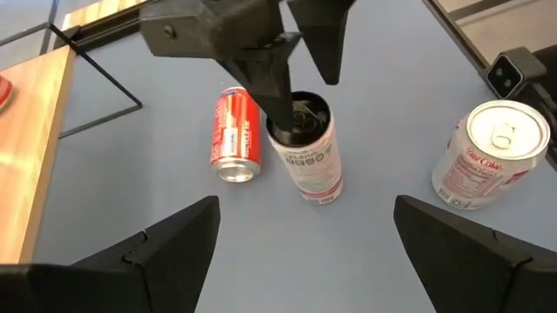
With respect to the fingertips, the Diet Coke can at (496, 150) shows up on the right side of the frame.
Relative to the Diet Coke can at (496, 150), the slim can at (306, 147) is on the left in the image.
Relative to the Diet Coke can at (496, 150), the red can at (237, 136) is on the left in the image.
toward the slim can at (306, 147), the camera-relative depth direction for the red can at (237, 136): closer
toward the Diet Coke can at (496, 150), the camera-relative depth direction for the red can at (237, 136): closer
